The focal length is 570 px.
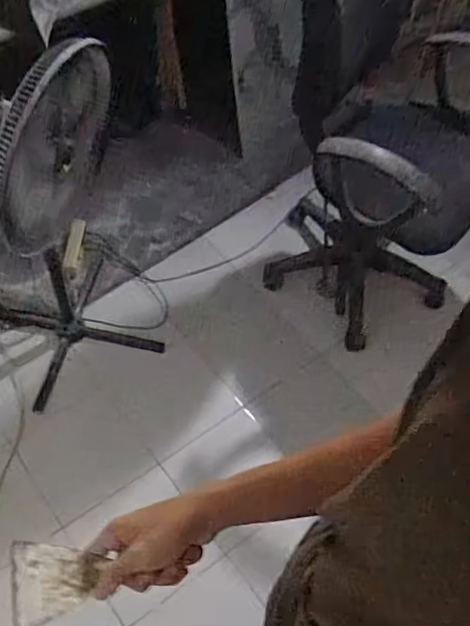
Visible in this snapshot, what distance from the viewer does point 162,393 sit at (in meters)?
1.72

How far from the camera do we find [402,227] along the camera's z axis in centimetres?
142.3

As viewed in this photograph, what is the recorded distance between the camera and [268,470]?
514mm

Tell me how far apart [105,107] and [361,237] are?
0.83 m

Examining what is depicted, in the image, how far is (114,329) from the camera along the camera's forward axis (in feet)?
5.70

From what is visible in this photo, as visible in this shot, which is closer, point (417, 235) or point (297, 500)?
point (297, 500)

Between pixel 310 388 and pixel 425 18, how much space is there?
0.96 m

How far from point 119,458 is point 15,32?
1.28 m

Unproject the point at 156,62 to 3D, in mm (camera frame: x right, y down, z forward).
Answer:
(-278, -859, 2091)

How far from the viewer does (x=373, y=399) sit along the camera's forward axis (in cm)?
170.0

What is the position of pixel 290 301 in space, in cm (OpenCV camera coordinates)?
(16.7, -2.9, 180.5)

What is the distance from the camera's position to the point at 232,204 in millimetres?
2150

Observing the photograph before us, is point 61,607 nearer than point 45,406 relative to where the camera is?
Yes

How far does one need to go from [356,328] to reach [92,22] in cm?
123.4

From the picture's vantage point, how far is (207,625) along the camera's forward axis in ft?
5.58

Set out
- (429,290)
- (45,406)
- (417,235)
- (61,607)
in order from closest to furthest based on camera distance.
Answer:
(61,607) → (417,235) → (45,406) → (429,290)

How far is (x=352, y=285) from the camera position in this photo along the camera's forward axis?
70.96 inches

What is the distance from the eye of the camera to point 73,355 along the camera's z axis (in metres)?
1.67

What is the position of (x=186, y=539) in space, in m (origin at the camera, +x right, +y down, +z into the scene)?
(-0.043, 0.202, 0.490)

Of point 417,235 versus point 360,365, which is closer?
point 417,235

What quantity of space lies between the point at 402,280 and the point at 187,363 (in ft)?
2.30

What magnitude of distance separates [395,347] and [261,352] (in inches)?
15.88

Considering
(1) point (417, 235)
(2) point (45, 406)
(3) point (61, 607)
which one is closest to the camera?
(3) point (61, 607)
